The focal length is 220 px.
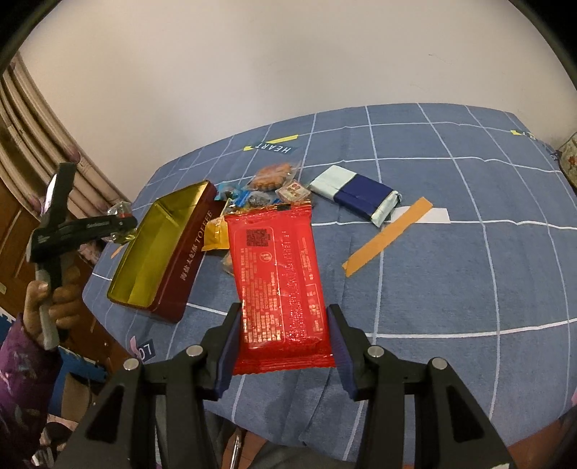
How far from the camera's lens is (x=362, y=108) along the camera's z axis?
0.412 m

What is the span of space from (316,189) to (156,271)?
1.007 feet

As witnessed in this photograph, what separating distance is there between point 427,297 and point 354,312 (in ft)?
0.235

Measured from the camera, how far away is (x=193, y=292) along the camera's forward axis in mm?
286

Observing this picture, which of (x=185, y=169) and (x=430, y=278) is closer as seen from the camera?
(x=430, y=278)

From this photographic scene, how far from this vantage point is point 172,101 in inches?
19.65

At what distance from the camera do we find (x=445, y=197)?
21.4 centimetres

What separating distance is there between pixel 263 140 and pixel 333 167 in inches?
10.14

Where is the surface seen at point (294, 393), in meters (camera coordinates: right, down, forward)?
(0.009, 0.128, 0.166)

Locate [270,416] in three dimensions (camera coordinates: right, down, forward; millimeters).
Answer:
(-12, 153, 159)

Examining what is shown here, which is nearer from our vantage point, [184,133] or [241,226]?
[241,226]

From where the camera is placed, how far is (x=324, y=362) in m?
0.106

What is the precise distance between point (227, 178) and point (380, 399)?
45.2 centimetres

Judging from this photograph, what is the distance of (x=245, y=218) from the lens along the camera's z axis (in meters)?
0.149

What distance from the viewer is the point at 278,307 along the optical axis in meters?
0.117

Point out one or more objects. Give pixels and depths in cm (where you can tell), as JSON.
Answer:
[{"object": "purple sleeve", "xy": [27, 382]}, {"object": "tin", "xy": [180, 267], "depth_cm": 27.7}, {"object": "flat red snack packet", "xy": [278, 278], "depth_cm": 12.5}]

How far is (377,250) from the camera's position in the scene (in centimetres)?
21.7

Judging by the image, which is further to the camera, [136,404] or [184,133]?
[184,133]
